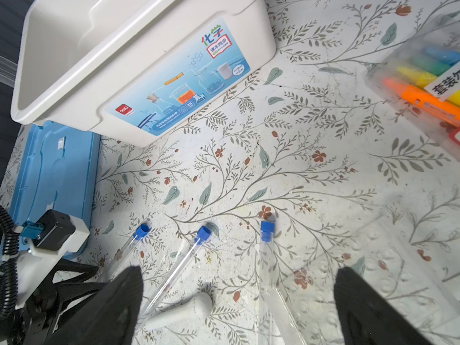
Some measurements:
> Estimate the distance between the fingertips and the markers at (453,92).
I estimate 26.3 centimeters.
